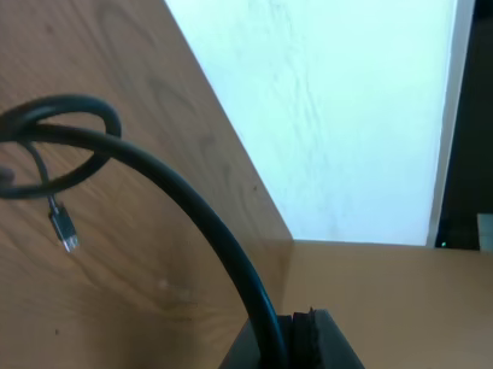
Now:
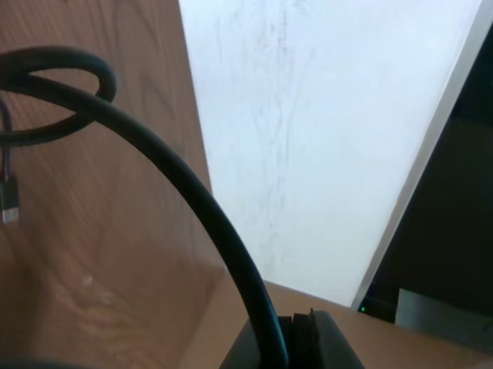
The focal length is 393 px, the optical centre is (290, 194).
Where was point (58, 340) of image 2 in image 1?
[154, 342]
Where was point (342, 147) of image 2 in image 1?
[368, 87]
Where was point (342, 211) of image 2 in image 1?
[388, 152]
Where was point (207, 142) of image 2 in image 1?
[236, 125]
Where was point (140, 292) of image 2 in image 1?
[216, 282]
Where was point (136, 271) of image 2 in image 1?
[206, 264]
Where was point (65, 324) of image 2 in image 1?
[156, 327]
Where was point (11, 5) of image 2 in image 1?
[3, 51]
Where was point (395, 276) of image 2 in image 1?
[467, 204]
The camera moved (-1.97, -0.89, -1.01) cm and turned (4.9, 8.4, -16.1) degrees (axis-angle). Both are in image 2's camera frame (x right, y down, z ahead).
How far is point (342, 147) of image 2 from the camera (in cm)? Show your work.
Same point in image 1: (368, 87)
Lens distortion: small
With the camera's turn undone = (368, 87) rotated by (-4.9, -8.4, 16.1) degrees = (330, 141)
Shift in x = 330 - 342 = -12 px
Pixels from centre = 330 - 290 = 40 px
Depth = (focal length * move right - pixels from centre * move ahead) / shift = (393 * (-1.97) - 40 * (-1.01)) / (-12) = (-774.21 - (-40.4)) / (-12) = -733.81 / (-12) = 61.2 cm
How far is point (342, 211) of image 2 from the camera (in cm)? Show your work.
Same point in image 1: (388, 152)
Lens distortion: small
With the camera's turn undone = (388, 152) rotated by (-4.9, -8.4, 16.1) degrees = (332, 206)
Shift in x = 332 - 342 = -10 px
Pixels from centre = 332 - 290 = 42 px
Depth = (focal length * move right - pixels from centre * move ahead) / shift = (393 * (-1.97) - 42 * (-1.01)) / (-10) = (-774.21 - (-42.42)) / (-10) = -731.79 / (-10) = 73.2 cm
